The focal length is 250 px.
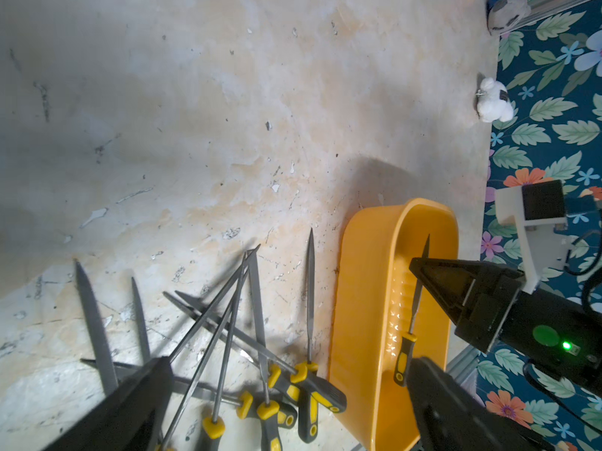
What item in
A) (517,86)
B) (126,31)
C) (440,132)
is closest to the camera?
(126,31)

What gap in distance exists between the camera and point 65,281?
13.0cm

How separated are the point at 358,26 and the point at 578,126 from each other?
59.4 centimetres

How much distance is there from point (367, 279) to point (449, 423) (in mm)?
163

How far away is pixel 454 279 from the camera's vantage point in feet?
0.853

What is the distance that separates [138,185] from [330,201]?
16.9 cm

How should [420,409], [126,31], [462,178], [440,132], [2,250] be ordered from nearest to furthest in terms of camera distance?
[420,409]
[2,250]
[126,31]
[440,132]
[462,178]

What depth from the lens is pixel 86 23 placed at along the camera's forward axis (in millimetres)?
129

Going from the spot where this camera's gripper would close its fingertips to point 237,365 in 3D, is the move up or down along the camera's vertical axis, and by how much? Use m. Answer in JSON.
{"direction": "down", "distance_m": 0.056}

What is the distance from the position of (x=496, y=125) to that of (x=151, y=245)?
0.808 metres

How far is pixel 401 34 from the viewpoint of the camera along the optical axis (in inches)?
13.08

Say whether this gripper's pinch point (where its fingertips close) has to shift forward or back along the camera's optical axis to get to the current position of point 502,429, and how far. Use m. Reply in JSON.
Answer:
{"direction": "back", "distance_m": 0.030}

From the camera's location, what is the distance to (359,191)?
11.49 inches

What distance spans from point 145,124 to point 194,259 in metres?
0.085

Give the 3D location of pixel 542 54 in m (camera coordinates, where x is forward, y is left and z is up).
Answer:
(0.585, -0.543, 0.361)

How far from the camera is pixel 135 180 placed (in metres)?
0.148

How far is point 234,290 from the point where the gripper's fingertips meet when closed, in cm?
11.2

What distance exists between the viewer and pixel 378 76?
0.303 meters

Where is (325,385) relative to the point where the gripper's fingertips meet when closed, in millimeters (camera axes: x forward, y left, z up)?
(125, -23, -79)

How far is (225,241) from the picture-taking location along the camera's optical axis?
188 mm

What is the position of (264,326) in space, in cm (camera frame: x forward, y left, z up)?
(20.9, 3.1, -7.9)

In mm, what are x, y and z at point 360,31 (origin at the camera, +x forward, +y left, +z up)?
(276, -64, 197)

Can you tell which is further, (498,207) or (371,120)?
(371,120)

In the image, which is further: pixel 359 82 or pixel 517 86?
pixel 517 86

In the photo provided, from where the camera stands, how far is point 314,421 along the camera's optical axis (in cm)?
22.3

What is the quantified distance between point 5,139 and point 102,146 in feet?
0.119
